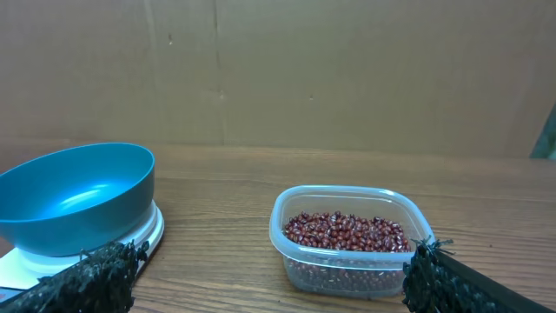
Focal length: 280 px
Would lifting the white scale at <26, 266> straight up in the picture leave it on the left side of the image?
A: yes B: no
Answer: A
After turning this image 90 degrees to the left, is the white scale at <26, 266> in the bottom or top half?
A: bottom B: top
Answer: A
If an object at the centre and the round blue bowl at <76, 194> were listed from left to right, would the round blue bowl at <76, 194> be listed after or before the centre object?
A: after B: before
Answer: B
